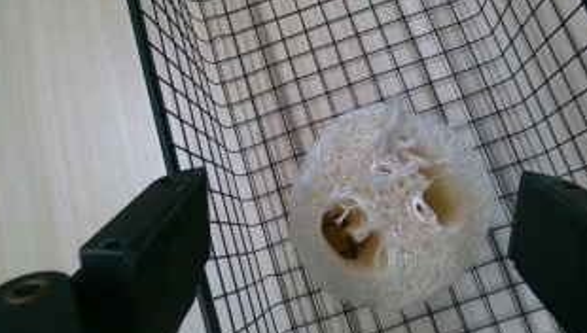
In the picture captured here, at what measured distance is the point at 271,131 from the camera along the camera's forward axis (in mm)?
217

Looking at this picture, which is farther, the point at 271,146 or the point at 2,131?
the point at 2,131

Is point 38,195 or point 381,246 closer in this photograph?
point 381,246

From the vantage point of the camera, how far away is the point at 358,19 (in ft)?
0.715

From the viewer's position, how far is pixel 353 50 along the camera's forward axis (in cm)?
21.6

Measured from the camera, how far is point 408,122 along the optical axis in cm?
11.5

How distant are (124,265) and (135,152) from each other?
0.575 ft

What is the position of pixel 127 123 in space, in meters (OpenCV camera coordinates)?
(-0.091, -0.024, 0.232)

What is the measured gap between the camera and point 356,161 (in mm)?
119

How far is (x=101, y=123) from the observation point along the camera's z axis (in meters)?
0.234

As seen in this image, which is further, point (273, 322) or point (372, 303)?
point (273, 322)

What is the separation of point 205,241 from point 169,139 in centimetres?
5.3

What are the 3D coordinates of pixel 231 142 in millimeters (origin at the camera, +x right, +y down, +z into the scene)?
(-32, -13, 220)

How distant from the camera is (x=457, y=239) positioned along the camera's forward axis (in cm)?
12.0

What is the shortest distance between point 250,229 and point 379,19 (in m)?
0.129

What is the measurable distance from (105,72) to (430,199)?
0.199m

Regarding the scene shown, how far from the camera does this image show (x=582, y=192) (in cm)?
7.9

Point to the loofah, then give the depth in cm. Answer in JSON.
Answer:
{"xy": [392, 203], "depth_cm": 12.0}
